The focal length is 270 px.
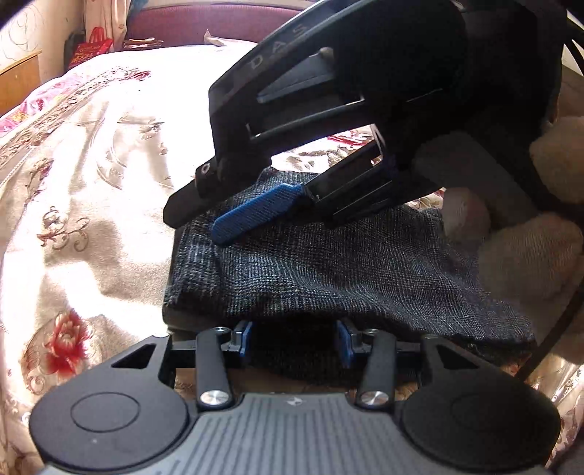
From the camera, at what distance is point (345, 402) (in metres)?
0.059

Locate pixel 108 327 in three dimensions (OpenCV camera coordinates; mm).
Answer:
(-120, 48, 142)

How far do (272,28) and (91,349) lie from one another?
87.96 inches

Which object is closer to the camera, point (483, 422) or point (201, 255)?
point (483, 422)

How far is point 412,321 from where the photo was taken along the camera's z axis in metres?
0.161

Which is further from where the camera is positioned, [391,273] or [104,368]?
[391,273]

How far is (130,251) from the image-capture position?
0.199 m

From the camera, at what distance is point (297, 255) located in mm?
179

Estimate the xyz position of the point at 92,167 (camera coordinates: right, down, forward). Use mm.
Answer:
(-247, -105, 256)

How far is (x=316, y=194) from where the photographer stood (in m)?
0.145

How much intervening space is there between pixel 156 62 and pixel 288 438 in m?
1.018

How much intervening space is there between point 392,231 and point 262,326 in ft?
0.439

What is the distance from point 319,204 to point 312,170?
21.4cm

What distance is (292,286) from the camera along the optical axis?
6.02 inches

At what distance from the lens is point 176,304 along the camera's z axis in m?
0.139

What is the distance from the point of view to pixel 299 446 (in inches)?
1.73

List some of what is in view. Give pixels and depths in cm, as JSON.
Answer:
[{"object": "dark checked pants", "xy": [347, 270], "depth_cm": 18.3}, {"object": "flowery bedspread", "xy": [91, 227], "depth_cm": 20.3}]

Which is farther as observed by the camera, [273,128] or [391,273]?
[391,273]
